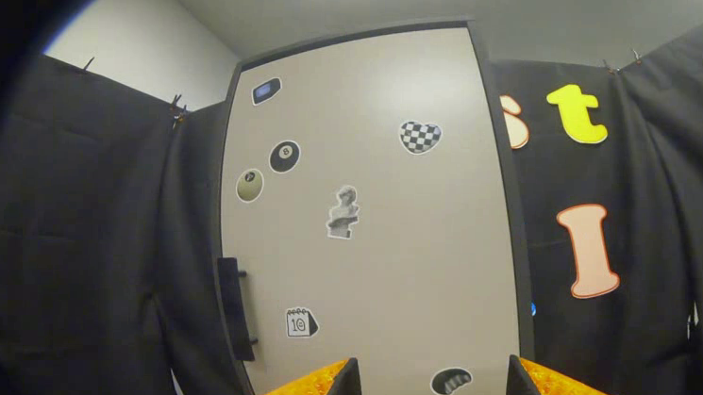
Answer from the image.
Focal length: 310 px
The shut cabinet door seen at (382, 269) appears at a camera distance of 31.0 cm.
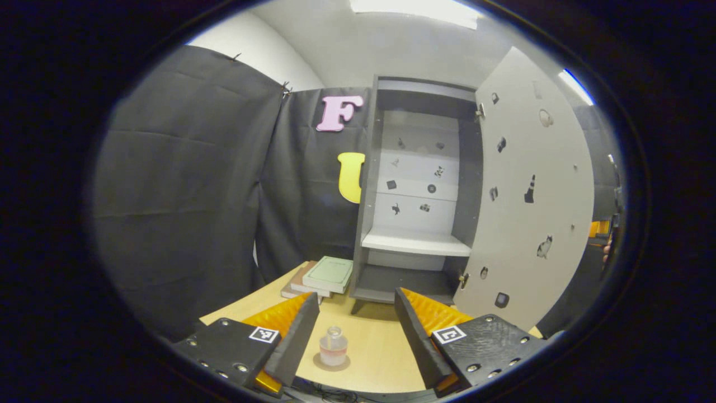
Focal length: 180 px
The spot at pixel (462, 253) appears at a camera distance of 50.5 cm.
